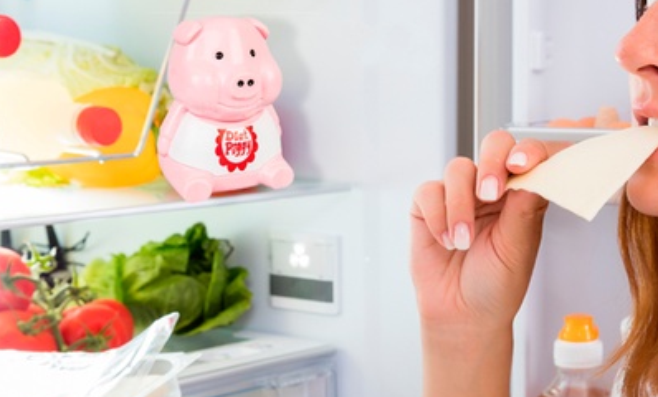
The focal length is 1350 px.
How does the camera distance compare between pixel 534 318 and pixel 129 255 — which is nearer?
pixel 534 318

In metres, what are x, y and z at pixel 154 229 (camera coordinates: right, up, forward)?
(-0.26, -0.05, 2.03)

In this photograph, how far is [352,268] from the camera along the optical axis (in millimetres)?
1858

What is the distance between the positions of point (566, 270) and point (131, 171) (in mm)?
589

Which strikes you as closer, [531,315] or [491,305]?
[491,305]

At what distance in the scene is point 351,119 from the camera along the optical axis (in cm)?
184

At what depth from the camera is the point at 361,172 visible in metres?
1.83

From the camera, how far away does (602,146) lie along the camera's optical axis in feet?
3.20

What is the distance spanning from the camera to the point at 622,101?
170cm

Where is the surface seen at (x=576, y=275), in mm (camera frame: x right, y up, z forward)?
(322, -100, 1741)

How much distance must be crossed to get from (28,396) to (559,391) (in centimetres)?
69

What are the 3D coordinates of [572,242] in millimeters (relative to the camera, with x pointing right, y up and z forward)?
(317, -57, 1736)

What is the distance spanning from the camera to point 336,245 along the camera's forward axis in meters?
1.87

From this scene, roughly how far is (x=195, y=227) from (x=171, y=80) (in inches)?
10.7

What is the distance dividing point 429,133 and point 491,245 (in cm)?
58

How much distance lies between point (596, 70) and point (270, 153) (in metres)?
0.44

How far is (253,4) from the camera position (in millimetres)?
1929

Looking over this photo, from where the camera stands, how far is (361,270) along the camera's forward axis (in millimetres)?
1844

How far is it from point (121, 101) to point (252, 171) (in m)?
0.20

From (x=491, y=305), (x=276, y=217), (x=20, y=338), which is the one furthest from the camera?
(x=276, y=217)

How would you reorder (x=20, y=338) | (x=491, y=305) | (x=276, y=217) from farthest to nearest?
(x=276, y=217) > (x=20, y=338) > (x=491, y=305)

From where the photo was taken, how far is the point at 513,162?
1.09 meters

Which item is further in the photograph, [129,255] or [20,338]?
[129,255]
